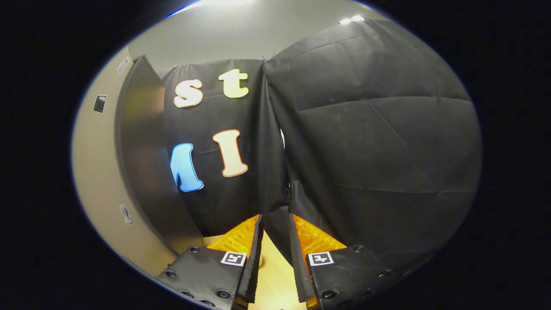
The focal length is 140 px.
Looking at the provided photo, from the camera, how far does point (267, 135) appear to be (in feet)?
2.836

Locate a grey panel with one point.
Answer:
(141, 163)

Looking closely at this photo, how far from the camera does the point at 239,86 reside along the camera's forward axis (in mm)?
794

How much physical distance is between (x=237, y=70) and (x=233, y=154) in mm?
690

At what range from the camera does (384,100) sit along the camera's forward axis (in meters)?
0.321

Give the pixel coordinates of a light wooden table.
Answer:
(271, 276)

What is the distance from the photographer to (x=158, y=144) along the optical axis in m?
0.334

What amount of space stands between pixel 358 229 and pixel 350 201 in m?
0.168

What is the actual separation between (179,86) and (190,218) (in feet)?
2.791

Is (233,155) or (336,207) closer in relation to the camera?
(336,207)

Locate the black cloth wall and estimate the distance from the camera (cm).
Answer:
[370,141], 39.6 cm

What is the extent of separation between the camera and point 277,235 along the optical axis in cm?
86.3

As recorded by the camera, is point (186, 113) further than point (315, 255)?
Yes

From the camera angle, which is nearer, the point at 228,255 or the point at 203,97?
the point at 228,255

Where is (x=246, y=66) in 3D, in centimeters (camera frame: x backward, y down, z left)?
(-80.0, -77.7, 22.9)

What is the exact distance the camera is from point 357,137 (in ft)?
1.430

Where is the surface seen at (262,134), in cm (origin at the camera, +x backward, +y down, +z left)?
(-86.8, -17.6, 8.8)

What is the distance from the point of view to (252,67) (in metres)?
0.819

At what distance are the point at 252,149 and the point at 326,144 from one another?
1.585 ft

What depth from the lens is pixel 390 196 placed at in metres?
0.342

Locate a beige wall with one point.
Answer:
(92,172)
